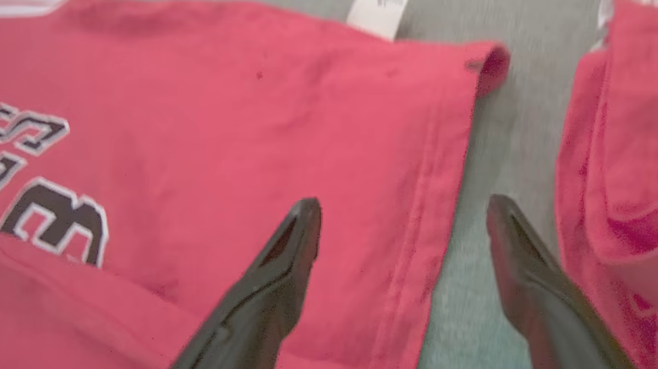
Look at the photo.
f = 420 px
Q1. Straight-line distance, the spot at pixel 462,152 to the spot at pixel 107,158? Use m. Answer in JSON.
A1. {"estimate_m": 0.182}

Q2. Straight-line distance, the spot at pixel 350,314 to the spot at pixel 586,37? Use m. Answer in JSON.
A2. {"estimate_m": 0.174}

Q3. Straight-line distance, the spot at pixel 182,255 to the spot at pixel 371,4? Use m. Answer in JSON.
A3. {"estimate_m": 0.157}

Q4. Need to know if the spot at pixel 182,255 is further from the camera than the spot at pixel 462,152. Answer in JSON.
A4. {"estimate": true}

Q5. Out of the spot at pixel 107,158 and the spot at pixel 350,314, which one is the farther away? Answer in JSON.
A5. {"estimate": "spot at pixel 107,158"}

